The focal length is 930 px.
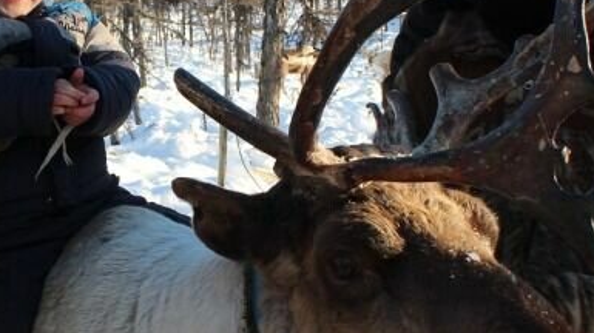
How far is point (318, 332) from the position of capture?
228 cm

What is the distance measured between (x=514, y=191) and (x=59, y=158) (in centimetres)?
132

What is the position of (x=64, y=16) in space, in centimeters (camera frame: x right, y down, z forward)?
(-74, -48, 292)

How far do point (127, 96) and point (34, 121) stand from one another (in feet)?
1.25

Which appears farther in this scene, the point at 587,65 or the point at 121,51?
the point at 121,51

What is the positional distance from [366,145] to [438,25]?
623 mm

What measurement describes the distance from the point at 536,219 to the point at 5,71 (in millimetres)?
1454

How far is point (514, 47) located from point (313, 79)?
617mm

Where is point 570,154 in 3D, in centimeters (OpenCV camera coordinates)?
(72, -3, 259)

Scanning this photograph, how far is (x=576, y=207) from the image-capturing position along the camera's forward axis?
2187 mm

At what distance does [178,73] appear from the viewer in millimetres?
2491

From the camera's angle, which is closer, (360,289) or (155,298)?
(360,289)

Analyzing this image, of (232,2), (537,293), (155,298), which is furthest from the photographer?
(232,2)

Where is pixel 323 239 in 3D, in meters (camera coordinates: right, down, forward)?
(0.06, 0.18, 2.26)

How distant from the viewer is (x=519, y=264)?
2731 mm

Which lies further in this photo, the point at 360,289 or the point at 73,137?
the point at 73,137

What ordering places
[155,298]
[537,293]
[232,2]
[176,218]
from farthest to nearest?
[232,2]
[176,218]
[155,298]
[537,293]

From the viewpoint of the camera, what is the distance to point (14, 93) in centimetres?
241

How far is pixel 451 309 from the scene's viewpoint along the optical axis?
83.5 inches

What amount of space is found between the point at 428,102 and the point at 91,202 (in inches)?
43.5

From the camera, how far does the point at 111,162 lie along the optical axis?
16.0 m

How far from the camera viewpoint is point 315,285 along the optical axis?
2.29m

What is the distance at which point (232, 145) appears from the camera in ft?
59.0
